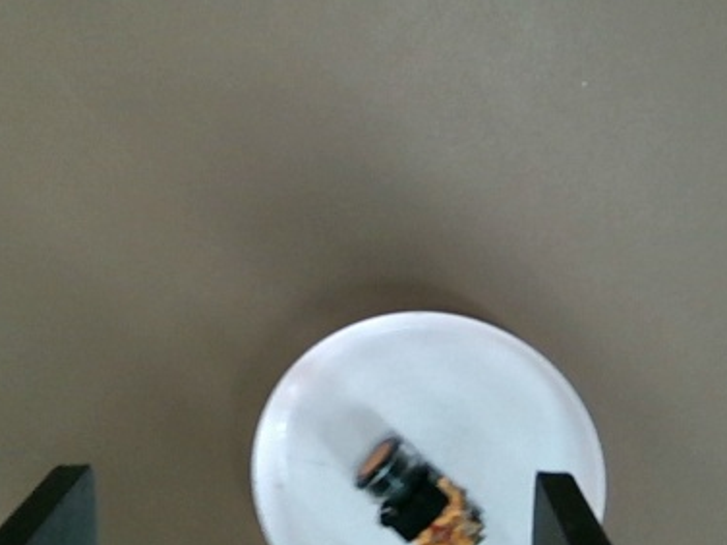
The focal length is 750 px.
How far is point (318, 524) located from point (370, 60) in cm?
25.7

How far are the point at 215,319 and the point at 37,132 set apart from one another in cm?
14.7

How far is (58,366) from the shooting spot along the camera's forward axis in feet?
1.45

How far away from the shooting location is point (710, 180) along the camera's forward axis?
1.228ft

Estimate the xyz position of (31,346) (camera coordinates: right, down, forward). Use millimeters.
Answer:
(-193, 43, 441)

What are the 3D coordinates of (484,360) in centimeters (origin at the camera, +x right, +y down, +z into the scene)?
(6.4, 4.6, 39.8)

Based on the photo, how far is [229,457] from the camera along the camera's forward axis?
0.43 m

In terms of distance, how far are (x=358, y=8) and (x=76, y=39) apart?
0.16 meters

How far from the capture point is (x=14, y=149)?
423 millimetres

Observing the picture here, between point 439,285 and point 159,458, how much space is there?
19.2cm

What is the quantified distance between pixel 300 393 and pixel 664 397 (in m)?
0.19

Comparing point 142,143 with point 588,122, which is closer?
point 588,122

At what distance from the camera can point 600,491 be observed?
1.290 ft

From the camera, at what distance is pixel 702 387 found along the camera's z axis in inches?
15.44

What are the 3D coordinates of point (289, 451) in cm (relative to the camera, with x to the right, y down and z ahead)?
(-4.1, 9.9, 42.4)

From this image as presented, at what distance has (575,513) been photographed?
0.13m

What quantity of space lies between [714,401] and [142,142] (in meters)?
0.34

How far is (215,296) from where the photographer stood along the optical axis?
421 millimetres

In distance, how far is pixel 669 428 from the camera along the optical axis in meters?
0.40

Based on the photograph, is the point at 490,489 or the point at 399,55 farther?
the point at 490,489

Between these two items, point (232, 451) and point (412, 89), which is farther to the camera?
point (232, 451)
